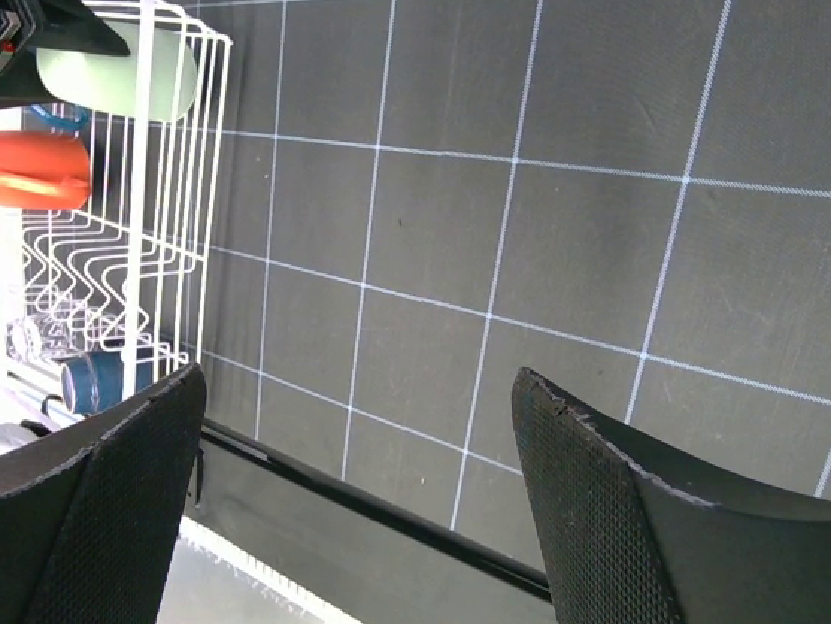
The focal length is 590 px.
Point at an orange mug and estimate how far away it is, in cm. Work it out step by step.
Location: (29, 170)
Opposite edges: (23, 132), (23, 206)
Size in the image = 206 - 132 = 74 px
Physical size ≈ 7.4 cm
Depth = focal length * physical size / size in the image = 590 * 7.4 / 74 = 59.0 cm
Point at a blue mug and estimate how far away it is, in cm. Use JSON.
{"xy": [91, 376], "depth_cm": 55.4}
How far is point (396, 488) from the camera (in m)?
0.491
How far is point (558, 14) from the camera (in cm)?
36.1
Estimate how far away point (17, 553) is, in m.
0.069
